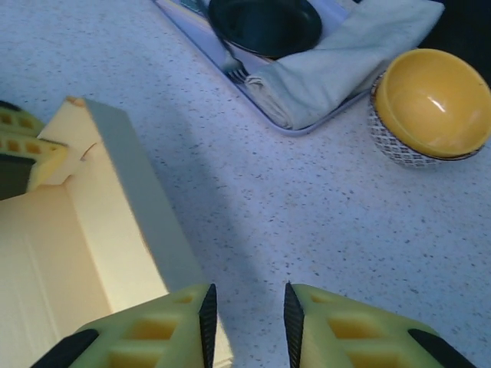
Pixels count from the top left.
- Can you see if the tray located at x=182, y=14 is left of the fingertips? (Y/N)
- Y
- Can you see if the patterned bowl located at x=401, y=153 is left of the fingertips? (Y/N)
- N
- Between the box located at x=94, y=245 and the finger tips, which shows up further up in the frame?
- the box located at x=94, y=245
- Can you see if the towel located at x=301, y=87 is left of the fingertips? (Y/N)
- N
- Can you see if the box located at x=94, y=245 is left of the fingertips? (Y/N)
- Y
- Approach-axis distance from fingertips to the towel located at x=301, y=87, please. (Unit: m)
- 0.281 m
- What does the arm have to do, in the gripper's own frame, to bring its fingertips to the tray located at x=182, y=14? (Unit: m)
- 0.088 m left, 0.103 m up, 0.391 m forward
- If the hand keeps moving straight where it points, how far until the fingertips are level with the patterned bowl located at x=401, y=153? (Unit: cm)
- 20.1 cm
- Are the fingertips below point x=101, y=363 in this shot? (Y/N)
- N
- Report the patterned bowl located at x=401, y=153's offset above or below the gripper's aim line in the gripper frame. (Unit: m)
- 0.025 m down
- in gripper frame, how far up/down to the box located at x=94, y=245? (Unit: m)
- 0.084 m down
